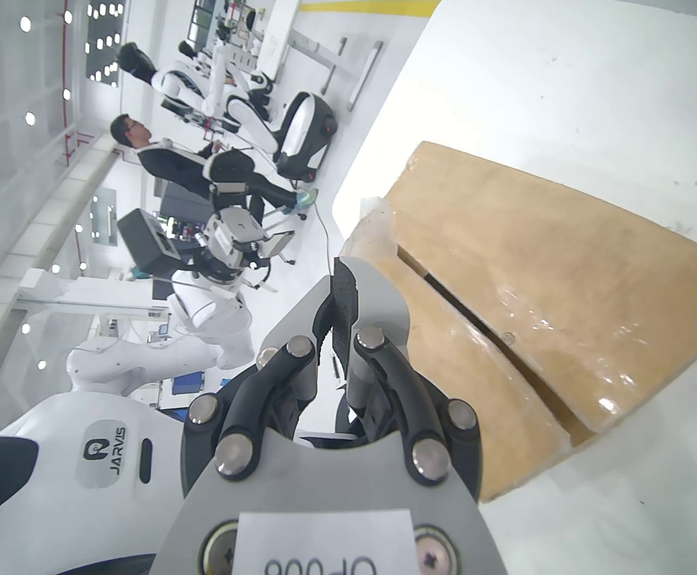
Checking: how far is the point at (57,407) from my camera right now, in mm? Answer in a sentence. The depth of the point at (57,407) is 385 millimeters.
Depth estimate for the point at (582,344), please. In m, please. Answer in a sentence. In camera coordinates, the point at (582,344) has a depth of 0.159 meters.
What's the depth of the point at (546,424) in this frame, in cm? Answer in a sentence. The depth of the point at (546,424) is 16.8 centimeters.
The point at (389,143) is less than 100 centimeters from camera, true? Yes
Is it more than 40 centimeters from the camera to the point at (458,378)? No
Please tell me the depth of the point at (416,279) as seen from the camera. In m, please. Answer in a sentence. Seen from the camera, the point at (416,279) lies at a depth of 0.288 meters.
